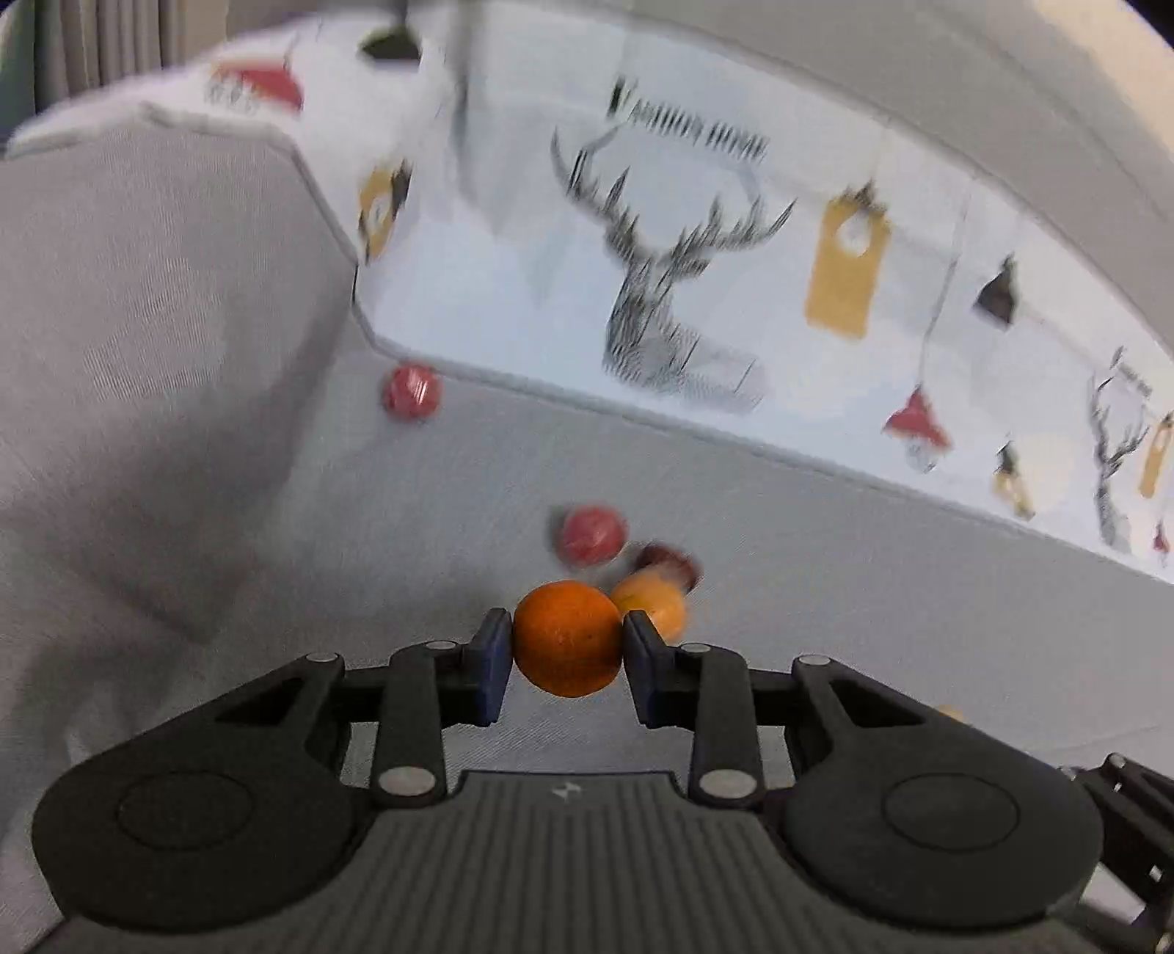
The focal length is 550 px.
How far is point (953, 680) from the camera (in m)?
0.28
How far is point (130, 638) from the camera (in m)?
0.15
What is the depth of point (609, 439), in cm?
33.0
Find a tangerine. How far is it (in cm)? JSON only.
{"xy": [569, 637], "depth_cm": 14.4}
